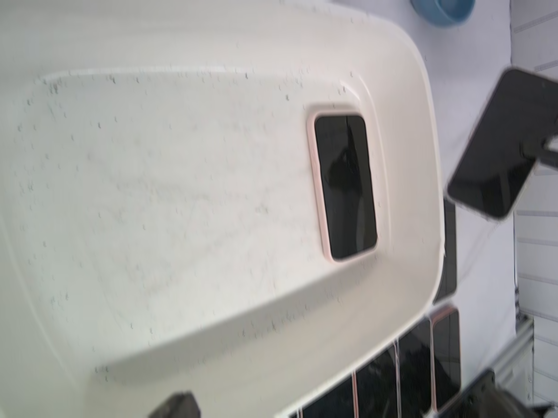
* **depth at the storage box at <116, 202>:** 24.4 cm
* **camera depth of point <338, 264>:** 34.1 cm
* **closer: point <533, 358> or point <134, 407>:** Point <134, 407>
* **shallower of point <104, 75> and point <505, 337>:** Point <104, 75>
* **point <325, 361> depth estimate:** 26.6 cm
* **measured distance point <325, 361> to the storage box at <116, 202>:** 20.8 cm
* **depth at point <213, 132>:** 27.4 cm
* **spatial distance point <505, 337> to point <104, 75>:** 74.7 cm
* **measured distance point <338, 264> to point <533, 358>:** 64.8 cm
